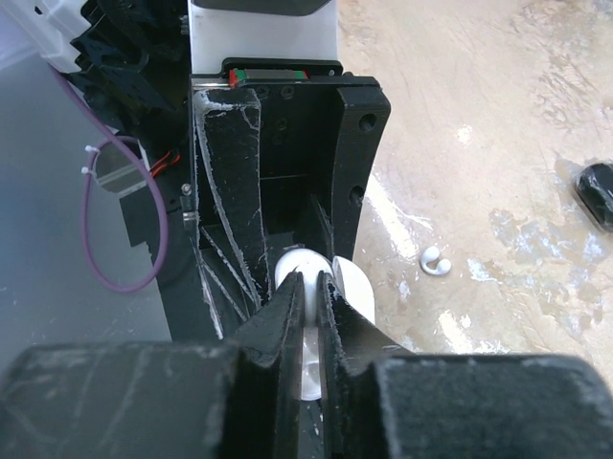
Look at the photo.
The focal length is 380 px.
**Which is nearer to the camera, would you say: pixel column 134, row 181 or pixel column 266, row 313?**
That would be pixel column 266, row 313.

**From where this photo was taken, how far away is the mottled beige worktop seen at column 498, row 116?**
It's roughly 15.3 inches from the lens.

**What's the depth of pixel column 553, row 111 in this frame?**
Close to 15.0 inches.

**Where along the depth axis is pixel column 379, row 280, counting from the camera?**
Looks like 14.0 inches.

